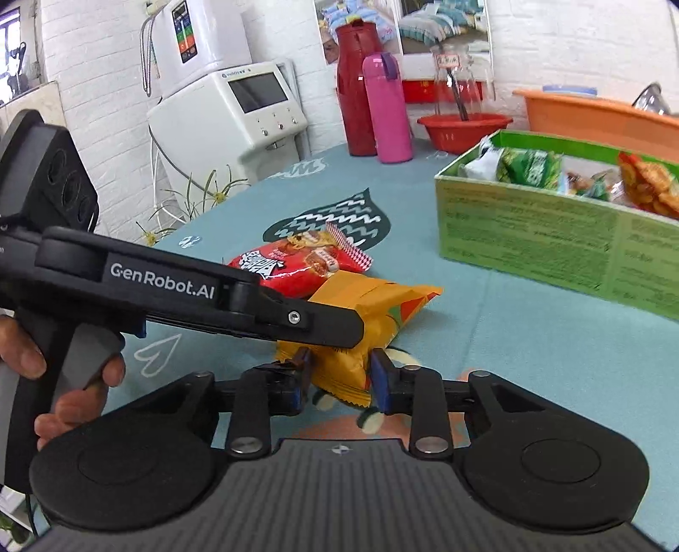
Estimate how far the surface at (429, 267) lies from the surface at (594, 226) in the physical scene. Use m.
Approximately 0.132 m.
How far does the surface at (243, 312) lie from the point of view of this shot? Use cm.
I'd say 9.2 cm.
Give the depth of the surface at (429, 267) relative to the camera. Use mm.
Close to 244 mm.
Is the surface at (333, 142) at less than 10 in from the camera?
No
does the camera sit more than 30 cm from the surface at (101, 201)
Yes
